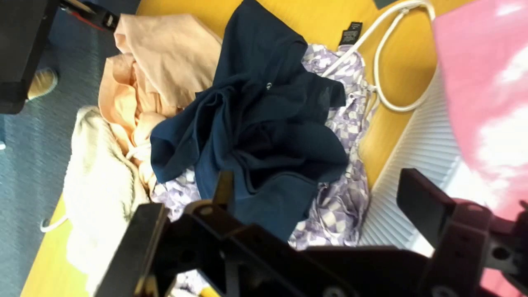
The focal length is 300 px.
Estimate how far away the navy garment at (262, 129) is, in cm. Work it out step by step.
True size ~ 18.2 cm
Opposite edges: (205, 90), (336, 180)
Apparent size = sqrt((336 - 205)**2 + (180 - 90)**2) = 159 px
Distance from the camera = focal length * true size / apparent size = 300 * 18.2 / 159 = 34.3 cm
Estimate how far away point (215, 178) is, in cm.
28.3
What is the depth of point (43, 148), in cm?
132.5
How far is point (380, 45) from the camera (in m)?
0.386
